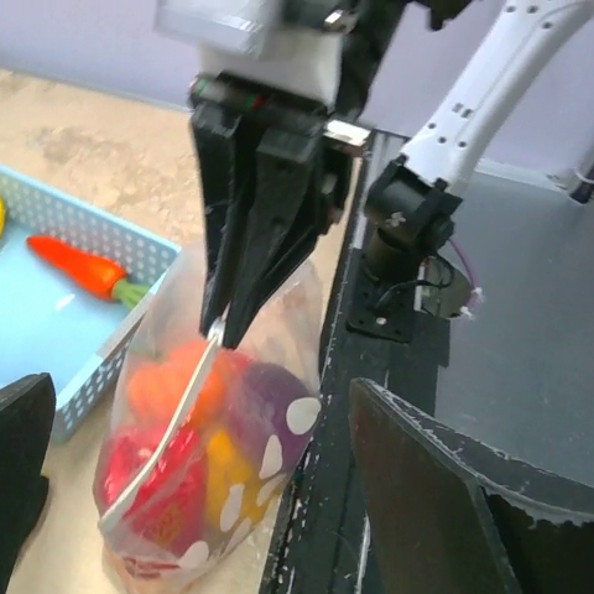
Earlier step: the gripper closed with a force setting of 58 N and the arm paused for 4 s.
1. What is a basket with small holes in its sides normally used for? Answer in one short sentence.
It is used to store or carry loose items.
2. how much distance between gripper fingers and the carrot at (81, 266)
45.0cm.
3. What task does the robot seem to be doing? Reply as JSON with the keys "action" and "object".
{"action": "holding or closing", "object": "clear bag"}
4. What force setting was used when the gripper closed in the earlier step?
58 N
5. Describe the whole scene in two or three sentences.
A black robot gripper pinches the edge of a see-through bag filled with colourful items that look like toy produce. To the left is a light blue basket with an orange carrot in it, on a tan surface. On the right are a white and black robot arm and a dark grey surface, and dark gripper jaws show at the bottom edges.
